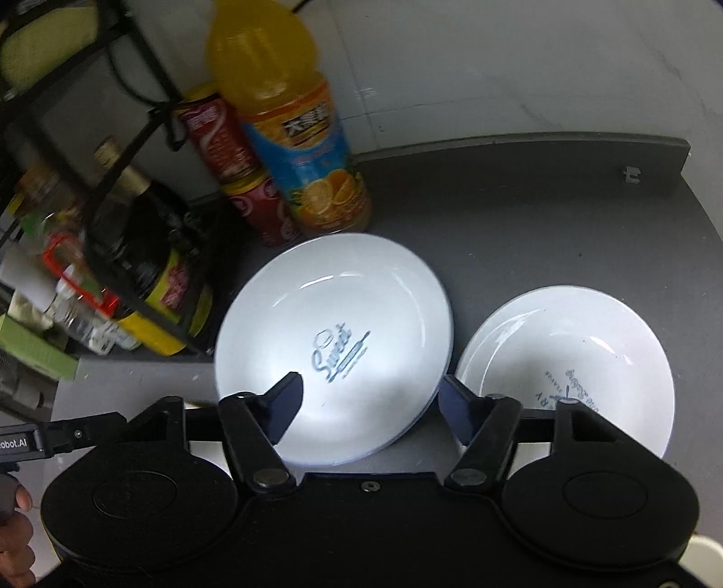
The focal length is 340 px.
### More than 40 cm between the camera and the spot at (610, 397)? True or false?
false

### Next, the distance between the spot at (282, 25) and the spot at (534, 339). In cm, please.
28.5

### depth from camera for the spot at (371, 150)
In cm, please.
33.2

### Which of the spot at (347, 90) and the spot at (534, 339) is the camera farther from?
spot at (347, 90)

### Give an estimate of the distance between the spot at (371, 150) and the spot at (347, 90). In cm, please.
7.4

